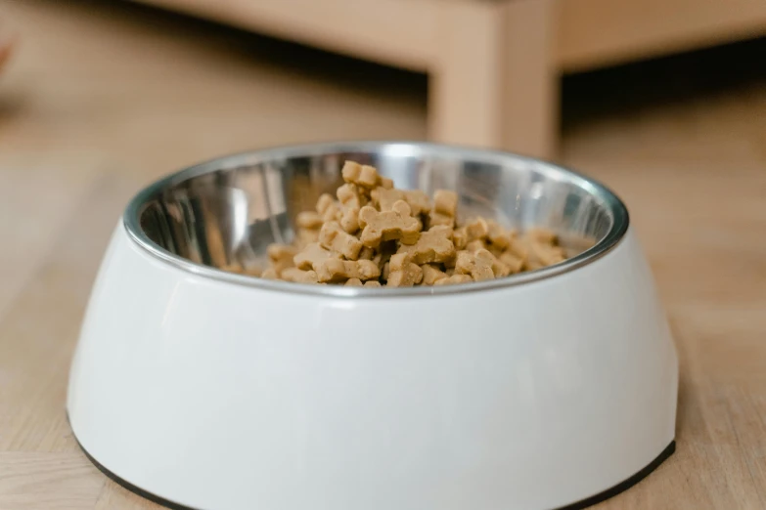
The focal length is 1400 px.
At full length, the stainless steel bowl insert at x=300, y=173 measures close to 15.4 cm.
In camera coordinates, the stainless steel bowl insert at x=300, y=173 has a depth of 44.9 cm.
